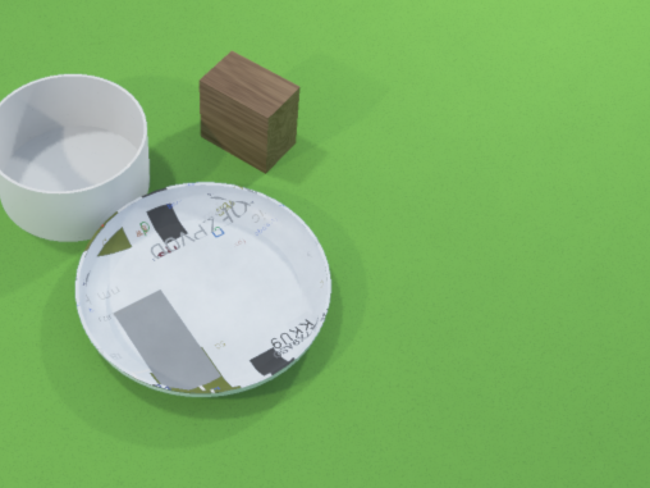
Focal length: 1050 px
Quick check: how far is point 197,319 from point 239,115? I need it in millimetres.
183
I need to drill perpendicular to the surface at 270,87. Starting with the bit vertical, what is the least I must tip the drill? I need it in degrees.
0
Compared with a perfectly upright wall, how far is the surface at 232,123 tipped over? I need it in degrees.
0
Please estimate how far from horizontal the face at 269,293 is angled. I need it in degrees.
0
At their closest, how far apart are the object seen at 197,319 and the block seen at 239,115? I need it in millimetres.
42
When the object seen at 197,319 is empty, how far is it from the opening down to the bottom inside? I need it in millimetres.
23
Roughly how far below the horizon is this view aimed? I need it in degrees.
53
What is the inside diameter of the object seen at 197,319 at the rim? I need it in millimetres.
196
